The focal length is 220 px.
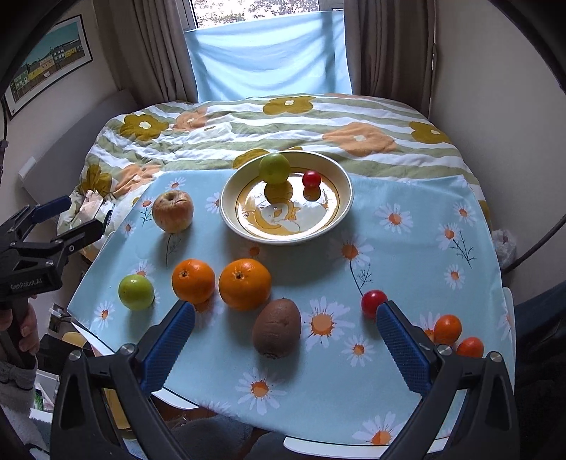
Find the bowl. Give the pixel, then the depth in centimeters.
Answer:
(289, 221), 31.1 centimeters

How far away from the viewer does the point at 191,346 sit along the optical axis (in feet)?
0.747

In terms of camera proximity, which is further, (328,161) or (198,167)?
(198,167)

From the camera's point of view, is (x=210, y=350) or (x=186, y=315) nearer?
(x=186, y=315)

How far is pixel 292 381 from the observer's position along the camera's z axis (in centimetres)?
19.7

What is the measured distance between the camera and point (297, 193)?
34.0 cm

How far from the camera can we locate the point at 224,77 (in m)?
1.205

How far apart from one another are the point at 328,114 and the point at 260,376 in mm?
1020

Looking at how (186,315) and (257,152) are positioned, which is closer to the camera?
(186,315)

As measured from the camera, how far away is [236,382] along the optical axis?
200mm

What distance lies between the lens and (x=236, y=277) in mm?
223

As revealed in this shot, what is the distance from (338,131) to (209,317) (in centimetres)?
82.0

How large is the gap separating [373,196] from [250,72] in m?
1.449

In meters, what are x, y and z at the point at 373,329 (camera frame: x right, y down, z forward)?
(0.102, 0.099, 0.218)

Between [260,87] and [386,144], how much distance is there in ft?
3.545

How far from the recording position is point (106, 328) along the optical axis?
24.3 cm

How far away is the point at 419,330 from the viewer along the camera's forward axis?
2.97 inches

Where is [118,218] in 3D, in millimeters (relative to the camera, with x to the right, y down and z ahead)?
(-625, -87, 646)
